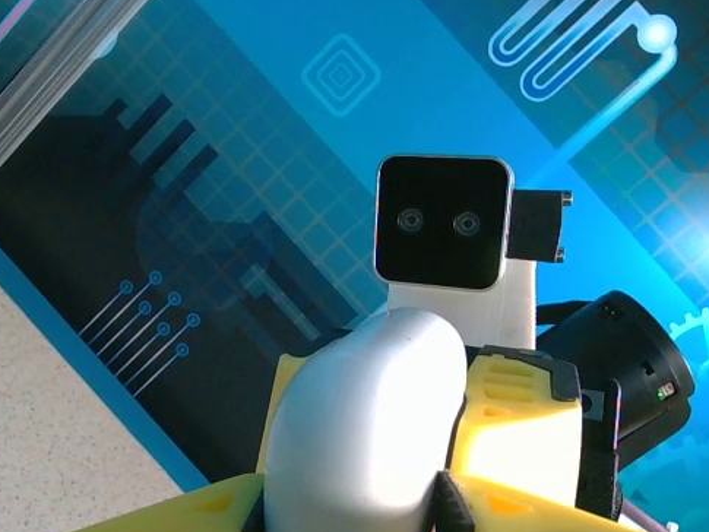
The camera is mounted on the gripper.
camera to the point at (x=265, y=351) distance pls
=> Its depth is about 28 inches.
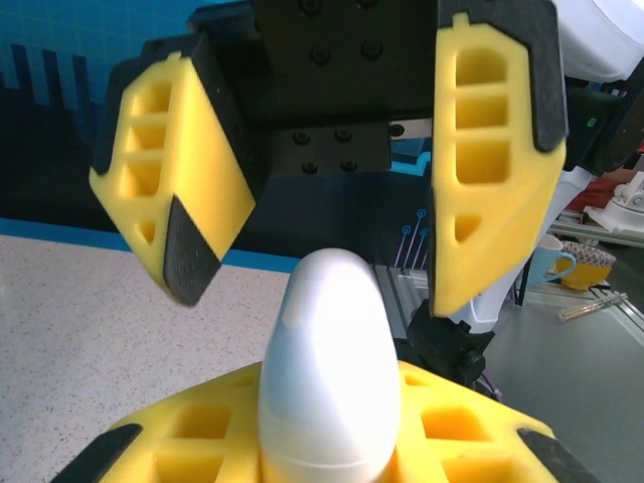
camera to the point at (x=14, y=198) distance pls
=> Its depth is about 28 inches.
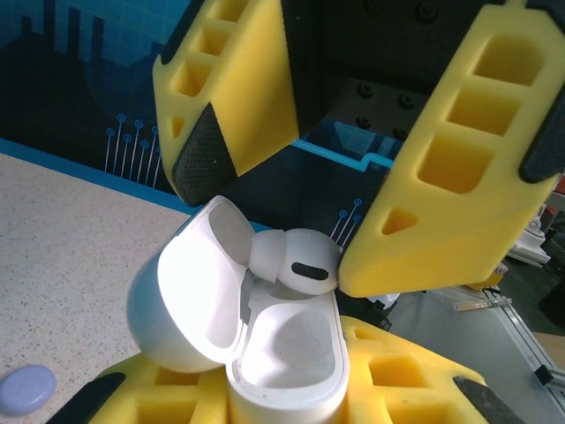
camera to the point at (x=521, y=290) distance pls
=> Its depth is about 101 inches.
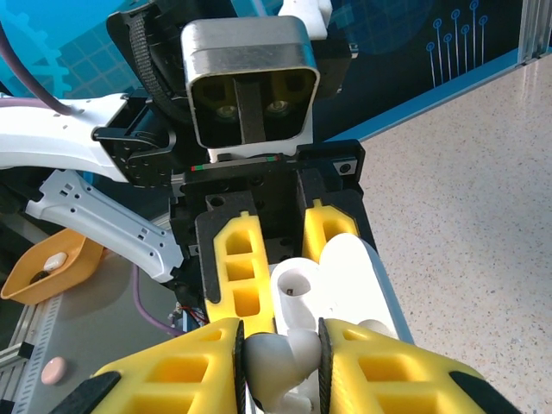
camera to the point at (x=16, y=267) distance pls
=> Its depth is about 33 inches.
